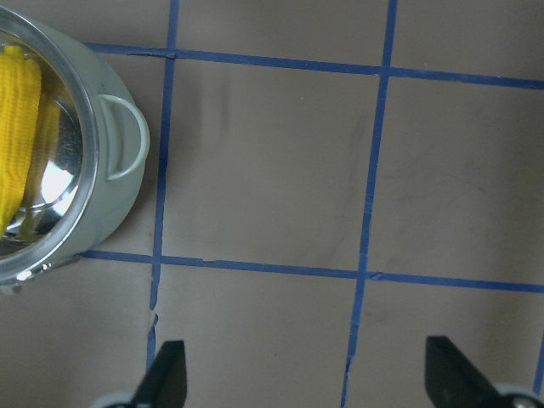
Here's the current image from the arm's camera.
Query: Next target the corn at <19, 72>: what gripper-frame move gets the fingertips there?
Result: left 24.2 cm; up 15.7 cm; forward 20.8 cm
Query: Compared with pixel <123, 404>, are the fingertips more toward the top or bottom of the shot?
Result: top
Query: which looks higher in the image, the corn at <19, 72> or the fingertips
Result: the corn at <19, 72>
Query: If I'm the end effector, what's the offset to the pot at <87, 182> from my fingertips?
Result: left 16.5 cm; up 6.0 cm; forward 16.6 cm
